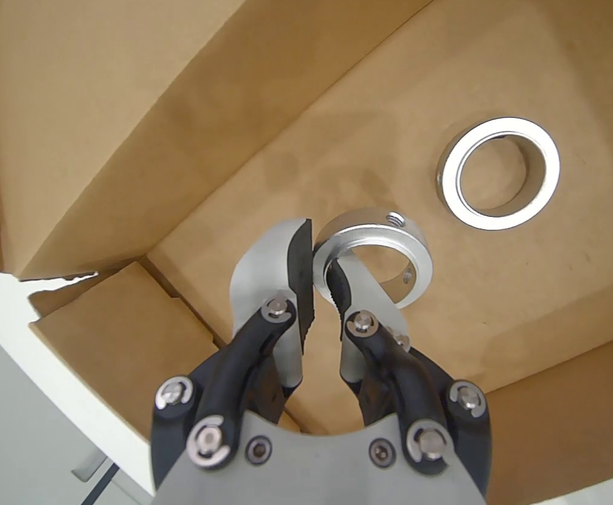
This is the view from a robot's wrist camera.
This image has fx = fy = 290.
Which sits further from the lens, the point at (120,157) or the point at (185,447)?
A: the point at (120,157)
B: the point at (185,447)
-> A: the point at (120,157)
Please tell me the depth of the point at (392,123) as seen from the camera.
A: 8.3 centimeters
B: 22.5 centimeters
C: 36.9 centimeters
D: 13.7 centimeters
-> D: 13.7 centimeters
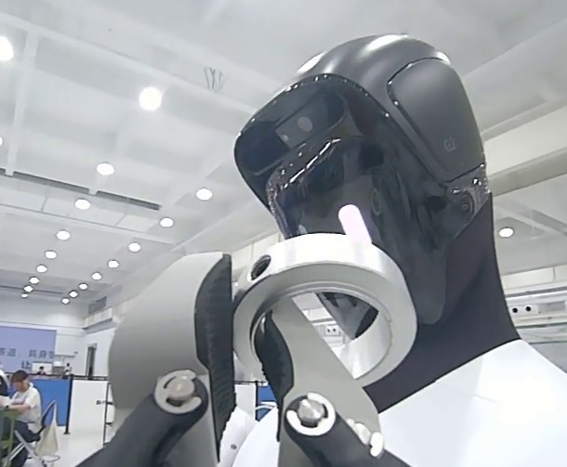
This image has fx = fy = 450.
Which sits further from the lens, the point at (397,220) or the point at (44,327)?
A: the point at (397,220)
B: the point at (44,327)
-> B: the point at (44,327)
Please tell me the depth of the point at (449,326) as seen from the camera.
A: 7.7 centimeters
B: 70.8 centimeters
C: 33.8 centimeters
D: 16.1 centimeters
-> C: 33.8 centimeters
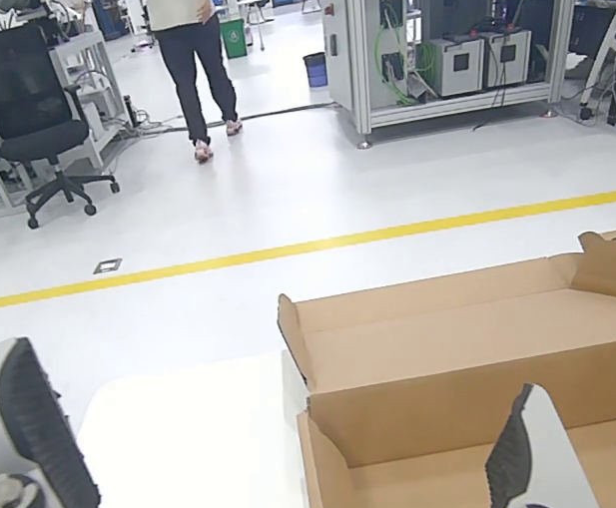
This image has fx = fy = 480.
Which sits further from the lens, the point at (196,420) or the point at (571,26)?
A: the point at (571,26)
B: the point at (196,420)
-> A: the point at (571,26)
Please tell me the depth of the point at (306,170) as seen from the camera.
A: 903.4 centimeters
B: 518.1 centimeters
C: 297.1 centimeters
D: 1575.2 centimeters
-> C: 297.1 centimeters
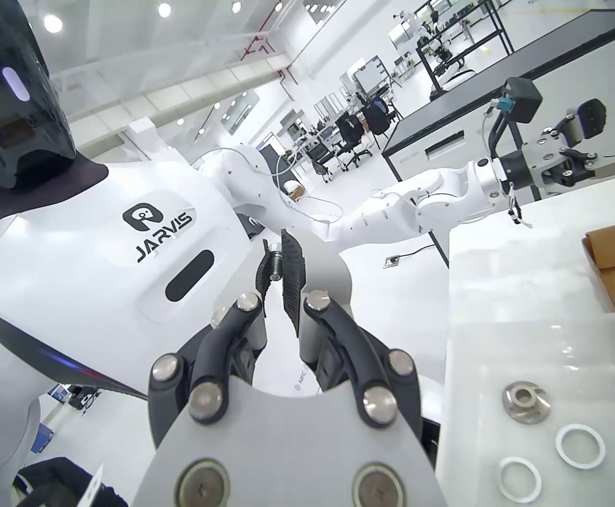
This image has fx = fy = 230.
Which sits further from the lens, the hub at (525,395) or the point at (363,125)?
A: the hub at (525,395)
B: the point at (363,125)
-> B: the point at (363,125)
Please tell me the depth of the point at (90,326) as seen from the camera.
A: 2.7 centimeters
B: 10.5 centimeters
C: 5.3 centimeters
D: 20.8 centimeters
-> D: 20.8 centimeters
